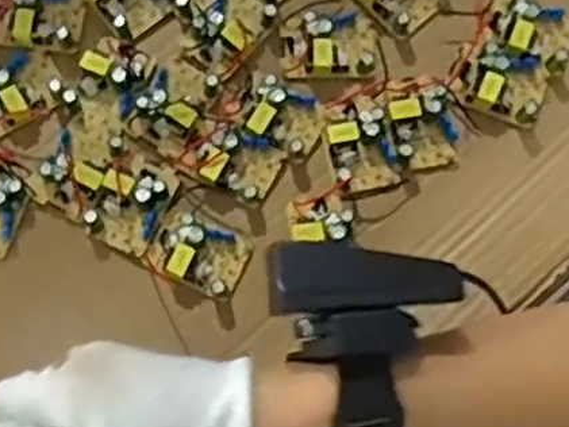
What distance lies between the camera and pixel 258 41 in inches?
17.61

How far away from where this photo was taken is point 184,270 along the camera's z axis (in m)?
0.405

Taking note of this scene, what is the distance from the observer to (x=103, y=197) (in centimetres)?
41.8

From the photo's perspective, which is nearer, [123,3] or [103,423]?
[103,423]

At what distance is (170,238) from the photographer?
41.3 centimetres

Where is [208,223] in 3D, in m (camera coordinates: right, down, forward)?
(-0.041, 0.005, 0.426)

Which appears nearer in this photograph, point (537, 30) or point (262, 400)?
point (262, 400)

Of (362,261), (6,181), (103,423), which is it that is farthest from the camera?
(6,181)

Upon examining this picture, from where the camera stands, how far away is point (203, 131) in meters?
0.434

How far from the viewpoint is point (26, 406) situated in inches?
11.10

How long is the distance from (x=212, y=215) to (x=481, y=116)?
0.513ft

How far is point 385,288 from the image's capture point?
30.0 centimetres

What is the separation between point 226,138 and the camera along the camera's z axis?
0.422 metres

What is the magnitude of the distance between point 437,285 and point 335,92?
18.2 centimetres

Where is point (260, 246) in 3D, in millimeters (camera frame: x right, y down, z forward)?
(-14, 18, 425)

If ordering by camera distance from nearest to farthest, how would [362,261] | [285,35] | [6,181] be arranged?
[362,261], [6,181], [285,35]

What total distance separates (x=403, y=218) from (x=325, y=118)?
69 millimetres

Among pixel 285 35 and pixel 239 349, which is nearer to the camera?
pixel 239 349

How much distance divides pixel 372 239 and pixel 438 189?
4.9 cm

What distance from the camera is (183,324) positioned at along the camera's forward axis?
0.412 m

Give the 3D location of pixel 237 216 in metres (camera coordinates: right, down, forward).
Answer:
(-0.026, 0.002, 0.431)

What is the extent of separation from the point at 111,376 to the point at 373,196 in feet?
0.667
